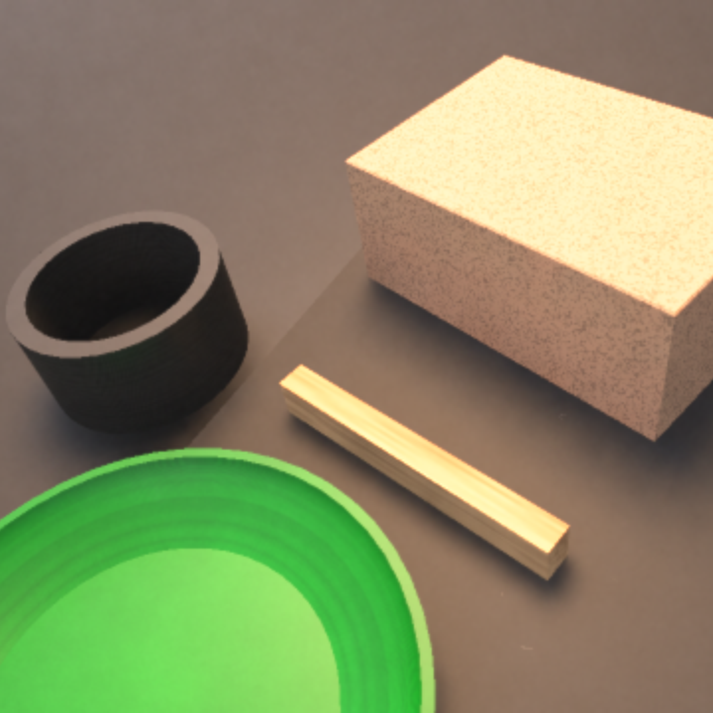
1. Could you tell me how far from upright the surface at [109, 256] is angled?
0 degrees.
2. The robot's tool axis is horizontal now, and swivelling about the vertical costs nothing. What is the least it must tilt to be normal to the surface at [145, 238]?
0 degrees.
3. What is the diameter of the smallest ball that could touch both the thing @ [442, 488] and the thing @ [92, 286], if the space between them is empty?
0.04 m.
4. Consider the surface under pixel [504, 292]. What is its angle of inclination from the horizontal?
90 degrees.
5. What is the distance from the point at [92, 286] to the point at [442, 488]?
0.20 m.
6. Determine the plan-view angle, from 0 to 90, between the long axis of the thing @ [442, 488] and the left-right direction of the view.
43 degrees.
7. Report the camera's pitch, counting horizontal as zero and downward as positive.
45 degrees.
